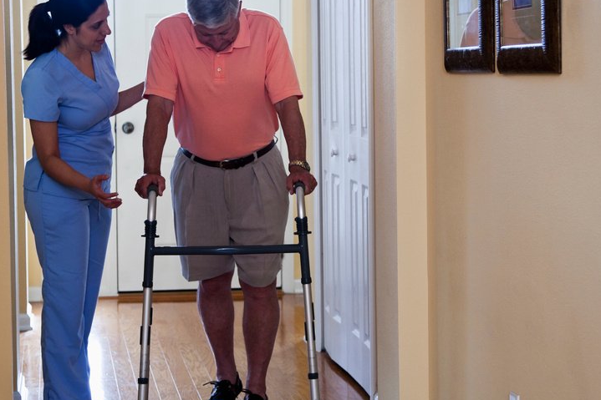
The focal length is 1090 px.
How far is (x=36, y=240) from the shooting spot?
3731mm

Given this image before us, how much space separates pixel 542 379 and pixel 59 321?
1.84 m

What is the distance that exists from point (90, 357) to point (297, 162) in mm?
1811

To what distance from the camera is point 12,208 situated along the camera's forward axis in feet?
12.0

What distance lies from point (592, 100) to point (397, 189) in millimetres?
1109

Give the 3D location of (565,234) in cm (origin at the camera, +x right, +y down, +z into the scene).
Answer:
(59, 8, 246)

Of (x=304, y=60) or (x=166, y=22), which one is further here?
(x=304, y=60)

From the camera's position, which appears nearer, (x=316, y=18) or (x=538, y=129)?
(x=538, y=129)

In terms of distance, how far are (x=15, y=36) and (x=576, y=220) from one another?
10.9 feet

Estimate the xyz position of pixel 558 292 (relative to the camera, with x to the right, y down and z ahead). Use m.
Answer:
(0.59, 0.21, 2.51)

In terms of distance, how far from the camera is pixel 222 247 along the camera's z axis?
3.43 metres

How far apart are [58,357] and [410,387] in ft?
4.13

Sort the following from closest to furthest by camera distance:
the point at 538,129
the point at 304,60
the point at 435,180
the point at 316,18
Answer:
the point at 538,129, the point at 435,180, the point at 316,18, the point at 304,60

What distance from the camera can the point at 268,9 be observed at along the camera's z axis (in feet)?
20.0

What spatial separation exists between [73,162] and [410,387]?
1.37 metres

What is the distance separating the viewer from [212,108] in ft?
12.1

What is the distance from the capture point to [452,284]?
321cm

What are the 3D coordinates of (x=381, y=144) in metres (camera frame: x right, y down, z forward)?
(0.26, -0.18, 3.51)

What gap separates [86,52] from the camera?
3734 mm

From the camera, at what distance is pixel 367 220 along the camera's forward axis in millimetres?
4091

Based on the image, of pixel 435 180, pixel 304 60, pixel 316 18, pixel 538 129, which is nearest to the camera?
pixel 538 129

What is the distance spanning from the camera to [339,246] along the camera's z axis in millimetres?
4632

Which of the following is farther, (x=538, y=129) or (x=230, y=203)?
(x=230, y=203)
